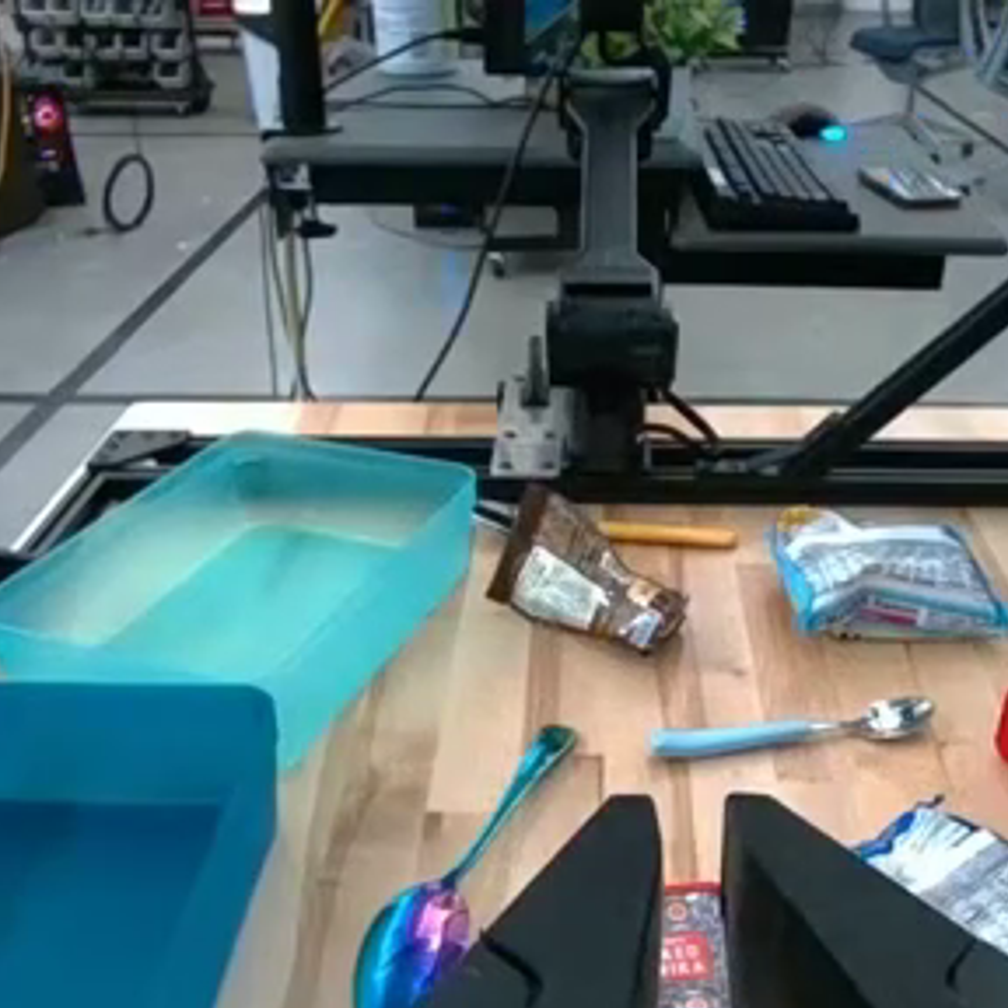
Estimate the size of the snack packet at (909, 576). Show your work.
True size ≈ 12.5 cm
Endpoints: (780, 569), (989, 581)
Apparent size = √((989 − 780)² + (581 − 569)²) = 209 px
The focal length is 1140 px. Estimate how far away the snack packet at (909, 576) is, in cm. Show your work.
Depth = focal length × true size / apparent size = 1140 × 12.5 / 209 = 68.2 cm
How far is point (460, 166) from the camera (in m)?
1.180
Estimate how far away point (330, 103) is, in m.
1.326
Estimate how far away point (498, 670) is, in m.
0.652
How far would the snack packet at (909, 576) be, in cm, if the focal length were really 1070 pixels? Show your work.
Depth = focal length × true size / apparent size = 1070 × 12.5 / 209 = 64.0 cm
